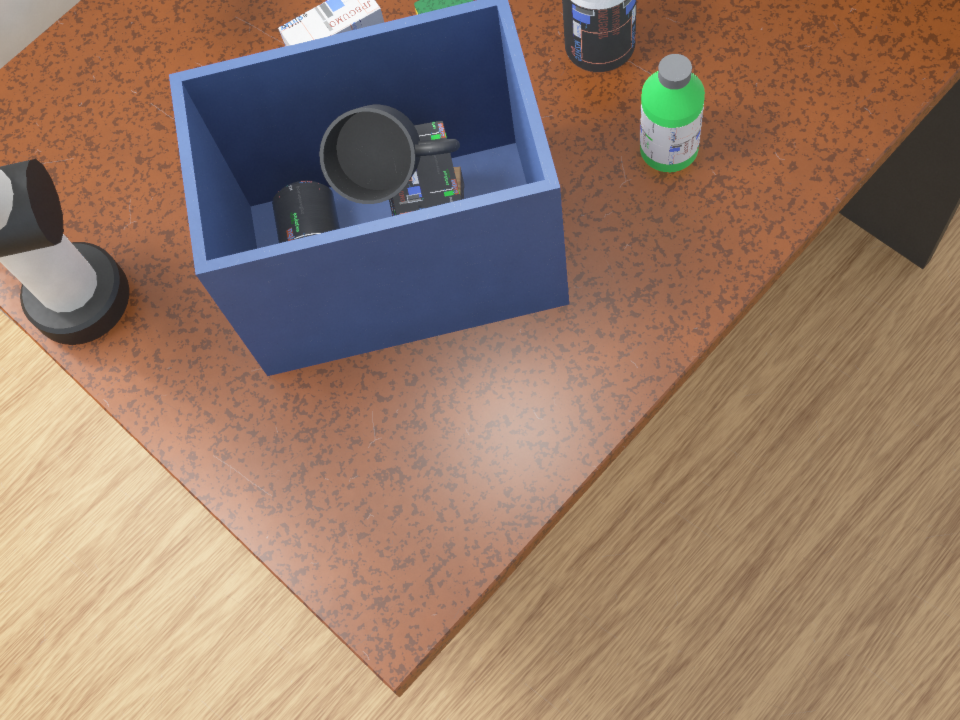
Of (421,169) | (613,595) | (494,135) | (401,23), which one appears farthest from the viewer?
(613,595)

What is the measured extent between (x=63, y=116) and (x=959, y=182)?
122.3 cm

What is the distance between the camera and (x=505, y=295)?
112.7 cm

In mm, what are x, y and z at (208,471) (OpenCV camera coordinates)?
(-255, 105, 1145)

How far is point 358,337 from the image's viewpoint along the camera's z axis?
1.14m

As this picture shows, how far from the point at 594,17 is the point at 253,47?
1.271 ft

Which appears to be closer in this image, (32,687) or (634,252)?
(634,252)

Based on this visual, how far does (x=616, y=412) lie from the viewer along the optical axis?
3.697 ft

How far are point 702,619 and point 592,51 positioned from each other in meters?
0.94

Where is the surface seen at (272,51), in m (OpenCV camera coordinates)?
(-0.179, -0.267, 1.052)

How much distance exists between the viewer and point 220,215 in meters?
1.08

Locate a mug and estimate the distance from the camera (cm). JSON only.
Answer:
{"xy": [374, 153], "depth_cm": 110.0}

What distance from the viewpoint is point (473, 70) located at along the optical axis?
1122 millimetres

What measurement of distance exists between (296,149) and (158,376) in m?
0.26

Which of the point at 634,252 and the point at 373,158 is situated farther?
the point at 634,252

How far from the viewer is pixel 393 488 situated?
112.0 centimetres

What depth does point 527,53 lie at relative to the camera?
129.1 centimetres

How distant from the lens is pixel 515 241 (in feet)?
3.40
